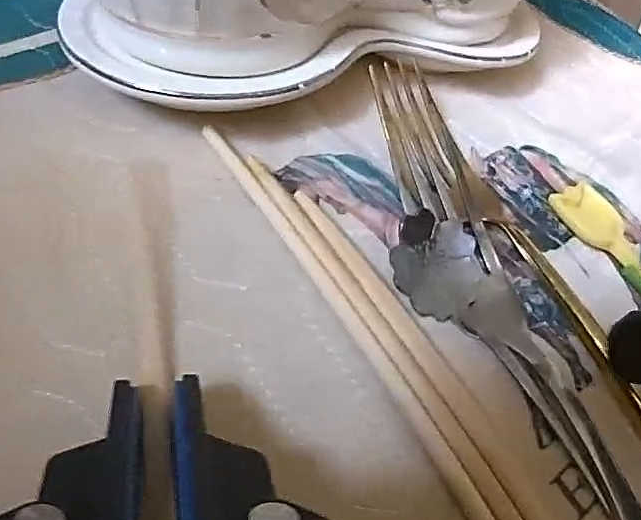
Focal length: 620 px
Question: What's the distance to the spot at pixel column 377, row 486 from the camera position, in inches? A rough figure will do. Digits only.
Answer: 5

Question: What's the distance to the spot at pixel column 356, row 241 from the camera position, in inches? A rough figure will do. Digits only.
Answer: 7

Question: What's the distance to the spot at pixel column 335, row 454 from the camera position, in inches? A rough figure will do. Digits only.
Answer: 5

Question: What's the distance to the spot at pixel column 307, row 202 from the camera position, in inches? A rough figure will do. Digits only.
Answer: 7

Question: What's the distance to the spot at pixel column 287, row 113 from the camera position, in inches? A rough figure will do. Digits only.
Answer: 8

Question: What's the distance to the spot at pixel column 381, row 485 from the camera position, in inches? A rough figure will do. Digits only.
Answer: 5

